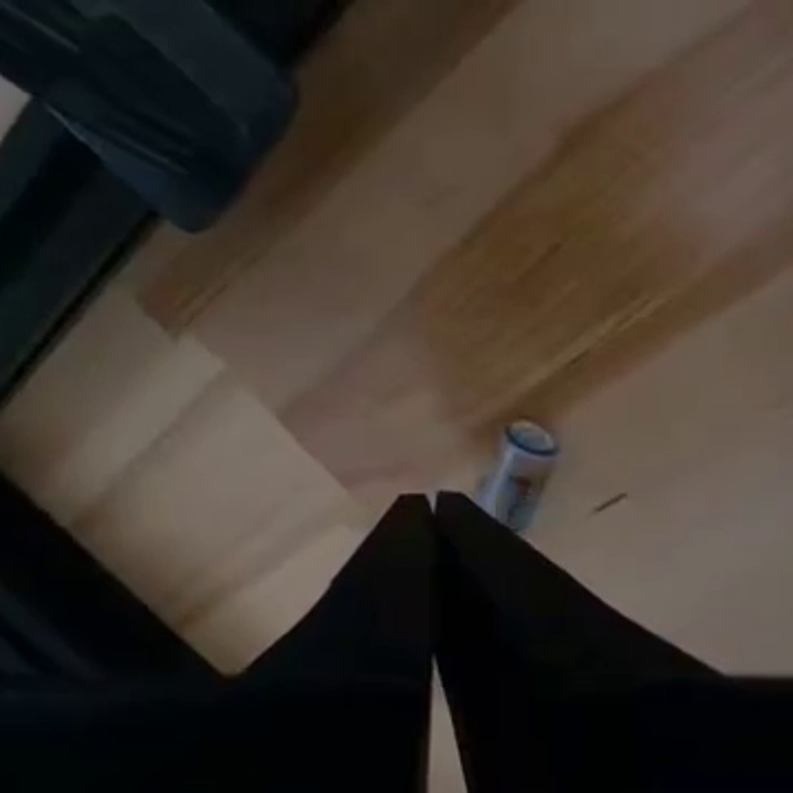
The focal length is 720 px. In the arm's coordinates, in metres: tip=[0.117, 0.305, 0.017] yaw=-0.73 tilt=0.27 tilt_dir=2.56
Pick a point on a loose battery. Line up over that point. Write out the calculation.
Loose battery: pixel (518, 468)
Spot straight below the gripper: (442, 479)
Offset right in the picture ~ 0.012 m
Offset up in the picture ~ 0.004 m
Picture right, in the arm's axes = (cos(yaw), sin(yaw)) = (cos(-0.73), sin(-0.73)) = (0.745, -0.667)
Picture up, in the arm's axes = (-sin(yaw), cos(yaw)) = (0.667, 0.745)
Move = offset right * picture right + offset up * picture up = 0.012 * (0.745, -0.667) + 0.004 * (0.667, 0.745) = (0.012, -0.005) m
New position = tip + move = (0.117, 0.305) + (0.012, -0.005) = (0.129, 0.300) m
Length of the move = sqrt(0.012**2 + (-0.005)**2) = 0.013 m
Lined up to begin with (within 0.02 m)? 0.013 < 0.02, so yes
